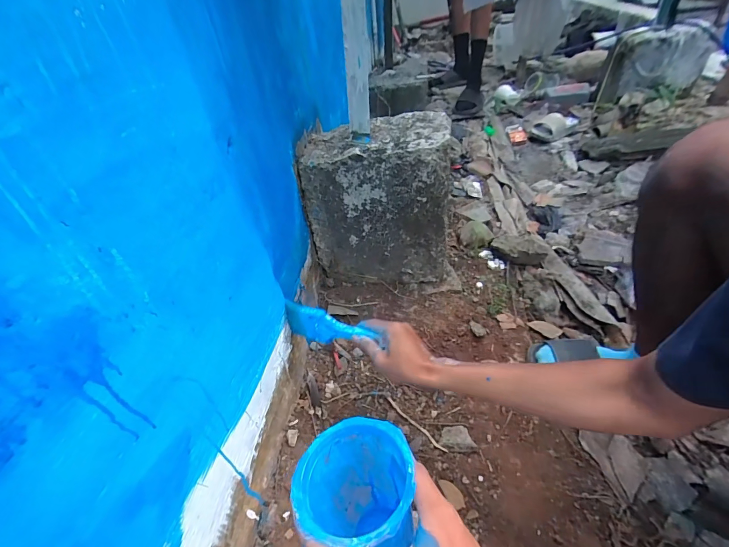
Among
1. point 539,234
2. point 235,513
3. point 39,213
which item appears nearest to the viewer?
point 39,213

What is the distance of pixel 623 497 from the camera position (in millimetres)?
548

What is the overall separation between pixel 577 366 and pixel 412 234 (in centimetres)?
38.0

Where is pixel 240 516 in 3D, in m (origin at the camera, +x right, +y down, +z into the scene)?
(-0.162, 0.316, 0.451)

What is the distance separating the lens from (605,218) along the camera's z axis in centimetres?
98.8

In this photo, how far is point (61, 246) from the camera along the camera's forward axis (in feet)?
0.73

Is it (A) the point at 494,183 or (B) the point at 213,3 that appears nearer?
(B) the point at 213,3

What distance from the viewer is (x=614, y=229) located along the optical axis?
3.107 ft

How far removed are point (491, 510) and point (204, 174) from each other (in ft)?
1.97

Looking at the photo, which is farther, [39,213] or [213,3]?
[213,3]

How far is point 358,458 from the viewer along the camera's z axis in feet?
1.02

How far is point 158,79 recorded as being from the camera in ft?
0.99

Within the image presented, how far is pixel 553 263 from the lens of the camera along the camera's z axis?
868 millimetres

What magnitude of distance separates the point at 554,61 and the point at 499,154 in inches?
42.60

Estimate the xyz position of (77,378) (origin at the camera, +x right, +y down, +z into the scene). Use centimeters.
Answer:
(-19.4, 7.1, 23.4)

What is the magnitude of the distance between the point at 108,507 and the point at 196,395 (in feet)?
0.38

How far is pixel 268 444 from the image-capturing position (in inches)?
20.92

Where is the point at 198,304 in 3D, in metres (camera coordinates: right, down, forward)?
(-0.175, 0.033, 0.365)

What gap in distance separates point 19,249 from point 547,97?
211.1cm

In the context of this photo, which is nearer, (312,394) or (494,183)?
(312,394)

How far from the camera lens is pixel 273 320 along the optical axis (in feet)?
1.83

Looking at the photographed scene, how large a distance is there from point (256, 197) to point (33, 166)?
29.5 cm

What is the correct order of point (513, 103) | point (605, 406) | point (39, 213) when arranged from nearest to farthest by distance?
1. point (39, 213)
2. point (605, 406)
3. point (513, 103)
